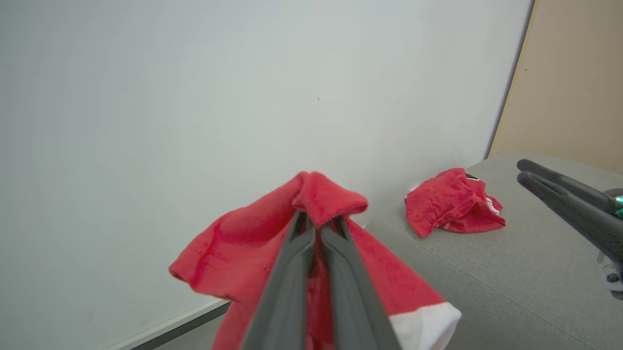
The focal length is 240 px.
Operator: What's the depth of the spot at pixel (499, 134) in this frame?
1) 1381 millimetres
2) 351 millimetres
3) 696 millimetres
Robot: 1
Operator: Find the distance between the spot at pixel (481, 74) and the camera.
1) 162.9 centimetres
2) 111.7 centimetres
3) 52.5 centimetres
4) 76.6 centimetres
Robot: 2
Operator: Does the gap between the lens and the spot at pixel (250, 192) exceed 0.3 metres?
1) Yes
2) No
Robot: 1
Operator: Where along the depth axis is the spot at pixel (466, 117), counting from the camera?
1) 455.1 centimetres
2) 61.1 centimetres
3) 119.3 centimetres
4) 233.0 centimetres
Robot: 3
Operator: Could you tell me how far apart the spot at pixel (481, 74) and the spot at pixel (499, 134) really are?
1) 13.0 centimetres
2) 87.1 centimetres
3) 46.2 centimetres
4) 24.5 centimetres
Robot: 3
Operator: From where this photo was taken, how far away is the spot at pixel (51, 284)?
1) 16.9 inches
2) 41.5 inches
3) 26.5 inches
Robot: 1
